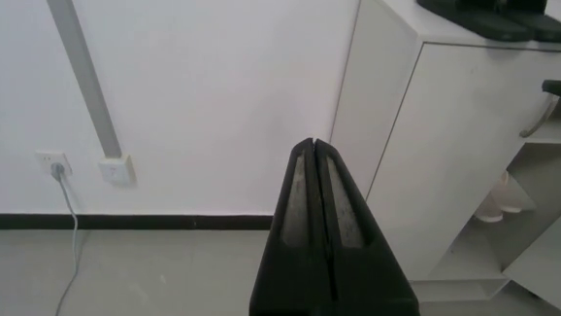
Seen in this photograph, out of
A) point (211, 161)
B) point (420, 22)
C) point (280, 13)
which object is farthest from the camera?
point (211, 161)

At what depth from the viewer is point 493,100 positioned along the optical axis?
1.660 feet

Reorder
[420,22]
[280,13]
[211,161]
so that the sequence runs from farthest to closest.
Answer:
[211,161] > [280,13] > [420,22]

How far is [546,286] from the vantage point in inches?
31.98

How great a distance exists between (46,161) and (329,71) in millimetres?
800

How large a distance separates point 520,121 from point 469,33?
21.7 centimetres

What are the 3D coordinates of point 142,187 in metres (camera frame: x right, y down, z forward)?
(-0.422, 0.088, 0.949)

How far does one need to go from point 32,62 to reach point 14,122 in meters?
0.184

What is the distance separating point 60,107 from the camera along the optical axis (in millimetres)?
766

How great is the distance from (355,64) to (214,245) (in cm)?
72.8

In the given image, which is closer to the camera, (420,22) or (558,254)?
(420,22)

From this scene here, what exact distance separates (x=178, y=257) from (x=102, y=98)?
0.533m

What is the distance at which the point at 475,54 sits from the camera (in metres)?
0.448

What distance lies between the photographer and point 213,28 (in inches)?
27.27

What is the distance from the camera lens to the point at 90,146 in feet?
2.753

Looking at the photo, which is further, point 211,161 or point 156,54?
point 211,161

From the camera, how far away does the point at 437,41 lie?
0.428 metres

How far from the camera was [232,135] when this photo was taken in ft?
2.830

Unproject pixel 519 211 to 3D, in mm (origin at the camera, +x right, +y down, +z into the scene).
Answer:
(638, 143, 807)

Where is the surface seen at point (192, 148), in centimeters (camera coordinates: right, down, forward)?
(-24.7, -2.7, 87.6)

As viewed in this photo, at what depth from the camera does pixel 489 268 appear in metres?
0.949

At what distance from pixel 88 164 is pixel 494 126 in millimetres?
982

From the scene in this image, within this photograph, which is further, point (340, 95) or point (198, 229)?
point (198, 229)
